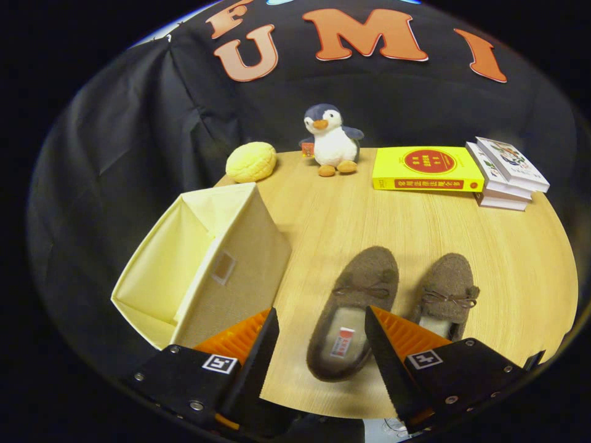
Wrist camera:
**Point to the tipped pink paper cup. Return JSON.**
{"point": null}

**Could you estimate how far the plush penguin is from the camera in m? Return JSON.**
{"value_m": 0.499}

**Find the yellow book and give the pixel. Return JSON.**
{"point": [428, 168]}

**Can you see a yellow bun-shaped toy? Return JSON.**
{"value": true}

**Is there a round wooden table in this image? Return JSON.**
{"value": true}

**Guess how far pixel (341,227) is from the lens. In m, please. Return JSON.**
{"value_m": 0.401}

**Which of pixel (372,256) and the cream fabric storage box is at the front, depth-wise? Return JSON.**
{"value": "cream fabric storage box"}

